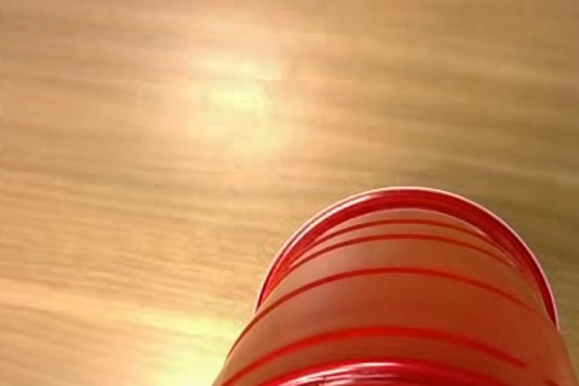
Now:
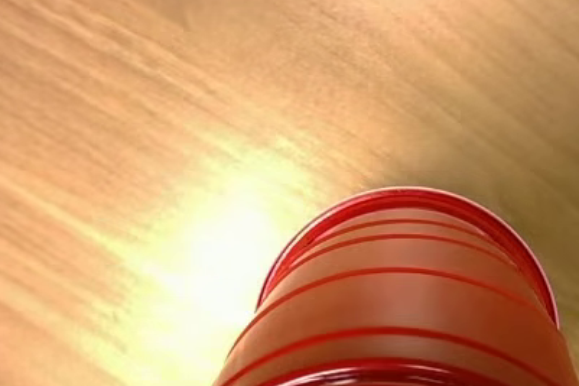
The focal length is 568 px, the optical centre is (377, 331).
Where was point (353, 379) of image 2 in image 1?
moved
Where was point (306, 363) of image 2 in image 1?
moved
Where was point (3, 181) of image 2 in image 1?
out of view
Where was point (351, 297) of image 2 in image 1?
moved
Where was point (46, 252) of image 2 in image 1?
out of view
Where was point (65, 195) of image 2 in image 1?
out of view
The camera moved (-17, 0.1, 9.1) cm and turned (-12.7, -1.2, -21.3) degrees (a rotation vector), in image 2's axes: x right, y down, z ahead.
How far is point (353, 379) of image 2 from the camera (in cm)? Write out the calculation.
In image 1: it moved, so can't triangulate
Depth ≈ 6.5 cm
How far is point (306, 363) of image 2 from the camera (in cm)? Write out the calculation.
In image 1: it moved, so can't triangulate
Depth ≈ 6.8 cm
